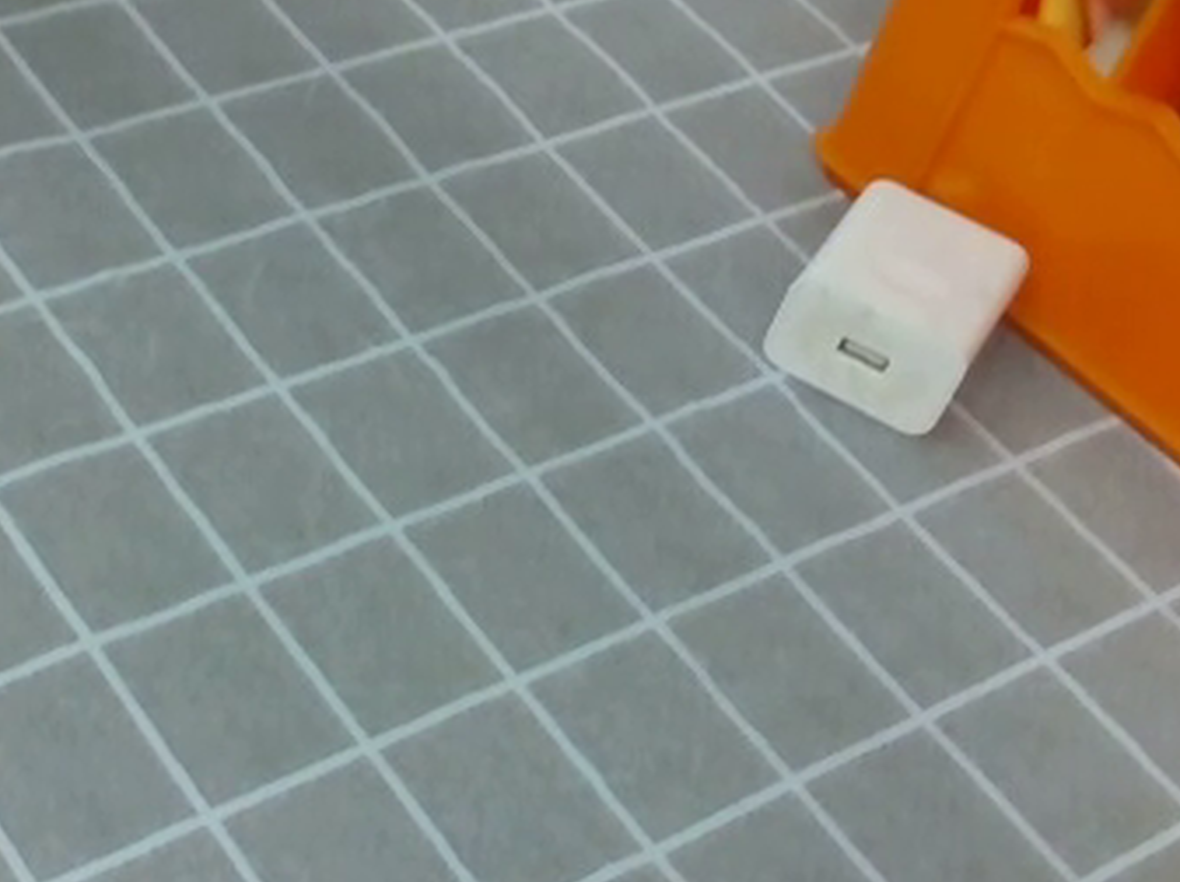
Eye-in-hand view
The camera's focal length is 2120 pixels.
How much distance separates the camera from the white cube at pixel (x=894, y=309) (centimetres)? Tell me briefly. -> The white cube at pixel (x=894, y=309) lies at roughly 53 cm from the camera.
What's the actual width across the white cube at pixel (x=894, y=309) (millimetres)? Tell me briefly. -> The span of the white cube at pixel (x=894, y=309) from edge to edge is 46 mm.
